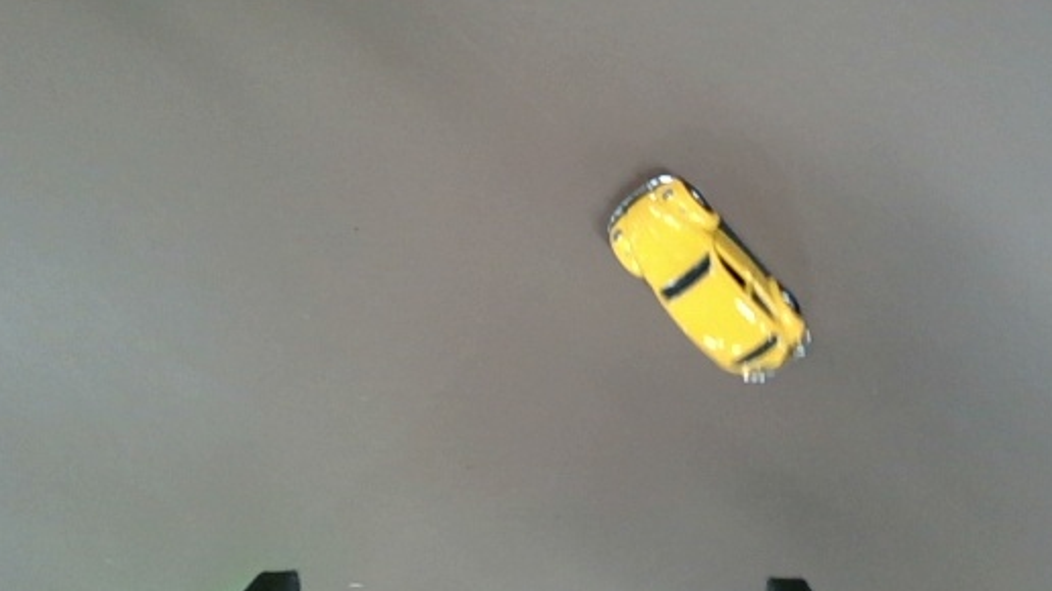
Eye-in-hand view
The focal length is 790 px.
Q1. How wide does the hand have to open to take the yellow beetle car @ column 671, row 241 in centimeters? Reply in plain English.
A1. I'd estimate 4.7 centimeters.

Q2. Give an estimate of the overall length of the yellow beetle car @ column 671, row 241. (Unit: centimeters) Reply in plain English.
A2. About 10.8 centimeters, I think.

